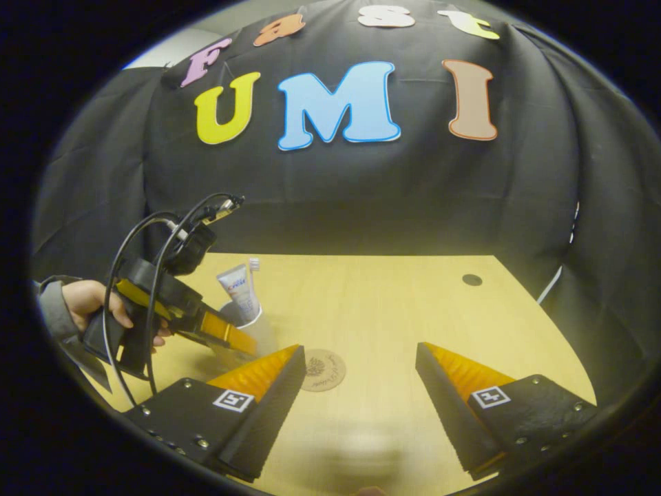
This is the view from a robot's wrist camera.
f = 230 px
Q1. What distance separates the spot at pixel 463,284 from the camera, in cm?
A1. That's 45.5 centimeters.

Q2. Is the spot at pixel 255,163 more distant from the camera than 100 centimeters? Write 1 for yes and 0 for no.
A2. 0

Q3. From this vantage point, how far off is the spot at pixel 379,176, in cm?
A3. I'd estimate 53.2 centimeters.

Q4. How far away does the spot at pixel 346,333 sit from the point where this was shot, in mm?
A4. 372 millimeters from the camera.

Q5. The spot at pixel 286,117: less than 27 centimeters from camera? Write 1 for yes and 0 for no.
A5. 0

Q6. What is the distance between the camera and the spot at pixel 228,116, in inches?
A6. Close to 22.3 inches.

